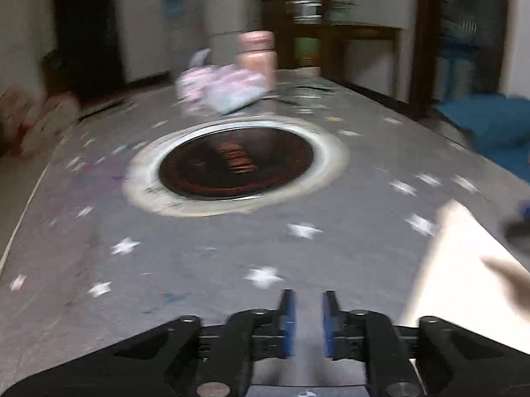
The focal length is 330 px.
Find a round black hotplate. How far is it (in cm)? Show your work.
Location: (249, 161)
Edge pixels: (159, 175), (313, 151)
Apparent size = sqrt((313 - 159)**2 + (175 - 151)**2) = 156 px
Actual size ~ 22.3 cm
Depth = focal length * actual size / apparent size = 330 * 22.3 / 156 = 47.2 cm
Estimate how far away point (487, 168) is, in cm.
43.0
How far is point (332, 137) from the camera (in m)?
0.506
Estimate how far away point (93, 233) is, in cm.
30.7
